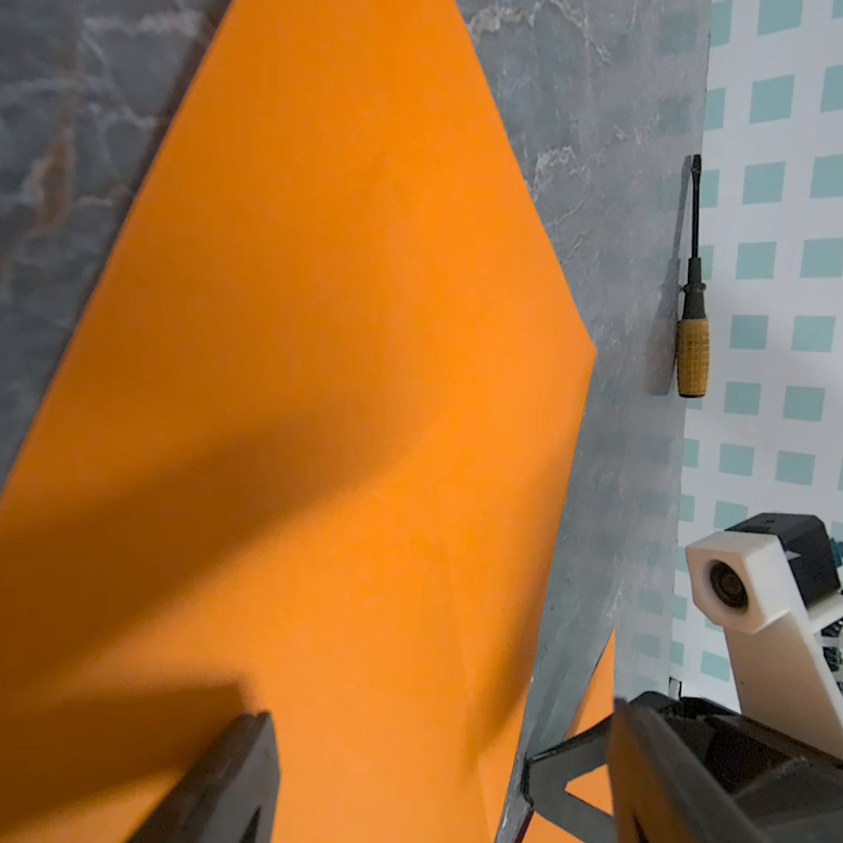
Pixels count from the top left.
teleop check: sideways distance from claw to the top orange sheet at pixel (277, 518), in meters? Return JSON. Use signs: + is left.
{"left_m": 0.027}
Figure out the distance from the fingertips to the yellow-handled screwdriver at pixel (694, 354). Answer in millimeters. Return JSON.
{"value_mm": 385}
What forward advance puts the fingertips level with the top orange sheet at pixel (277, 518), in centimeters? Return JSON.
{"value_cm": 1.8}
